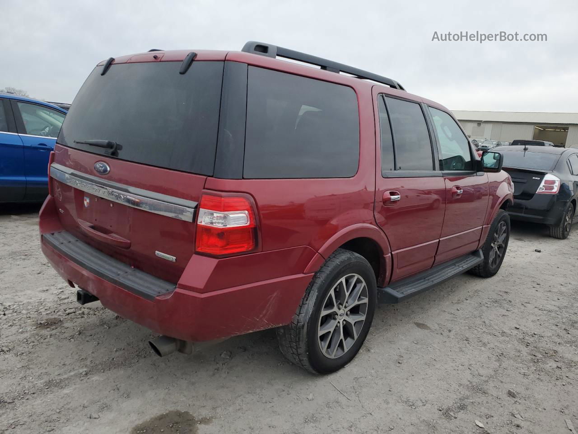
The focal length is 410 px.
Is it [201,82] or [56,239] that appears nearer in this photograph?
[201,82]

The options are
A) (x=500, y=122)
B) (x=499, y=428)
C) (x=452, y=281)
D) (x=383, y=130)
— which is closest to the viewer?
(x=499, y=428)

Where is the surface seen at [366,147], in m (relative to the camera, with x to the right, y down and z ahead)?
(0.52, -0.47, 2.76)

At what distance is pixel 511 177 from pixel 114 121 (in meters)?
6.96

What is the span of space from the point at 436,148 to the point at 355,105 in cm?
116

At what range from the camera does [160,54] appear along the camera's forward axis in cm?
237

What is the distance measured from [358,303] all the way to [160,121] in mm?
1714

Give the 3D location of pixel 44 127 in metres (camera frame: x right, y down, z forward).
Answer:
(-3.56, -1.31, 6.03)

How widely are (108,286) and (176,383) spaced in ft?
2.51

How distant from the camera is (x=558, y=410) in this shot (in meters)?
2.56

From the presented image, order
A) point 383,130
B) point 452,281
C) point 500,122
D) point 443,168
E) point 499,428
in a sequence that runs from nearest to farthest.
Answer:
point 499,428 → point 383,130 → point 443,168 → point 452,281 → point 500,122

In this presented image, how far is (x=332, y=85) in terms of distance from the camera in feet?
8.58

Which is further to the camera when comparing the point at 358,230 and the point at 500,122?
the point at 500,122

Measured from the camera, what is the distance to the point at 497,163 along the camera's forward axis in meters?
4.29

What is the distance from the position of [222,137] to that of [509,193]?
13.4ft

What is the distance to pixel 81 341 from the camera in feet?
9.52

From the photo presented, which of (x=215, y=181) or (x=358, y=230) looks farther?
(x=358, y=230)

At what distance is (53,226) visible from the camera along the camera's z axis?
288 cm

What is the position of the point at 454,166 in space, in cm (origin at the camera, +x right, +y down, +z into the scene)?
(152, -47, 379)

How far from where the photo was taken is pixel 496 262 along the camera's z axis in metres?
5.02

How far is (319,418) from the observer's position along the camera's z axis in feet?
7.67

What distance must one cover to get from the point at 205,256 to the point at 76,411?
117 centimetres

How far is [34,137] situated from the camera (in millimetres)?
5836
